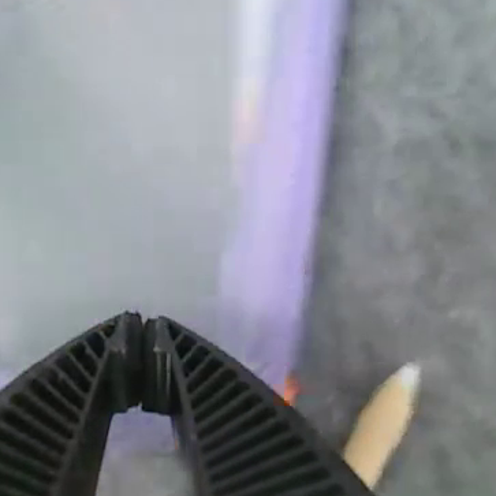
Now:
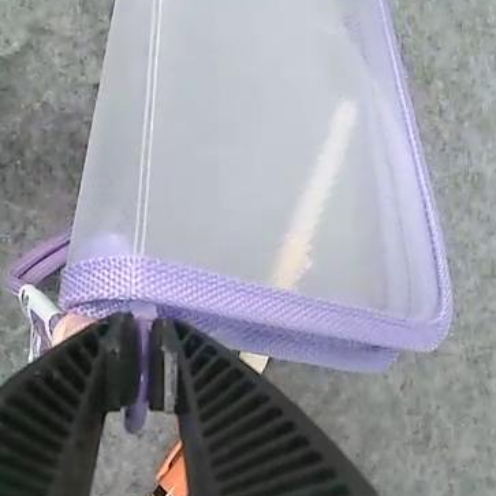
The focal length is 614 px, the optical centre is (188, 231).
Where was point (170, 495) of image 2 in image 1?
out of view
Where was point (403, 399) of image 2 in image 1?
out of view
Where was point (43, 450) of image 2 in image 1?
on the gripper
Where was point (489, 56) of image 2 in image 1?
out of view
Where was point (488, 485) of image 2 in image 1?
out of view
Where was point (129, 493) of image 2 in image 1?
out of view
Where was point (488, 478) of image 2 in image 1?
out of view
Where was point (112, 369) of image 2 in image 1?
on the gripper
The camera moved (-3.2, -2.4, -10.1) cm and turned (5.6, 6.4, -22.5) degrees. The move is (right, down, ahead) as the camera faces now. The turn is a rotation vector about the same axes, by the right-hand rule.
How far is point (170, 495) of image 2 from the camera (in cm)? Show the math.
In image 1: out of view, so can't triangulate
Depth ≈ 25.4 cm
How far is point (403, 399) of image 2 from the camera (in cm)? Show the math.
In image 1: out of view, so can't triangulate
Depth ≈ 29.2 cm
